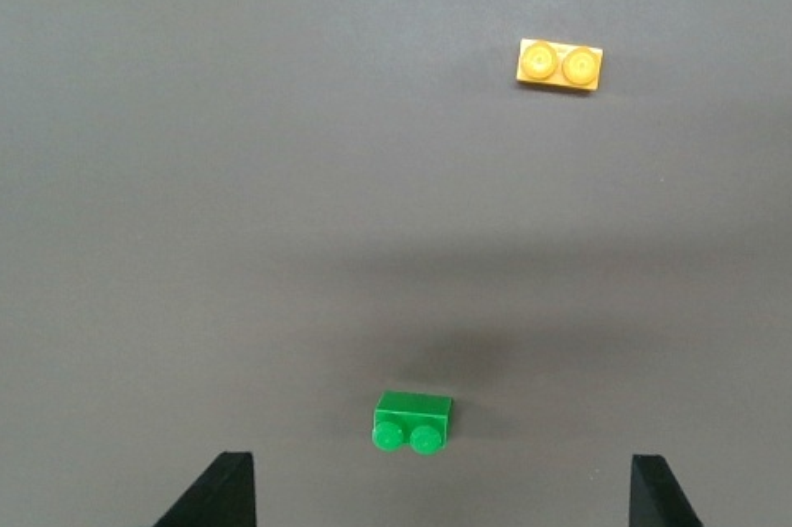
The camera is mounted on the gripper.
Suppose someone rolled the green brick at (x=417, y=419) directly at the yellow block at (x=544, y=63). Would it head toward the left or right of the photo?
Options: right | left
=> right
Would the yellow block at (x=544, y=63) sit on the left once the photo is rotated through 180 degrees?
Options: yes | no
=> yes
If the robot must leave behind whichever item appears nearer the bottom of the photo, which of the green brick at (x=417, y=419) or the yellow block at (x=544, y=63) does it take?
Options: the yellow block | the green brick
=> the yellow block
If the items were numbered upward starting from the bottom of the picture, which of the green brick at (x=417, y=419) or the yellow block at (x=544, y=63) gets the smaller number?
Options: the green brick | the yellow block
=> the green brick
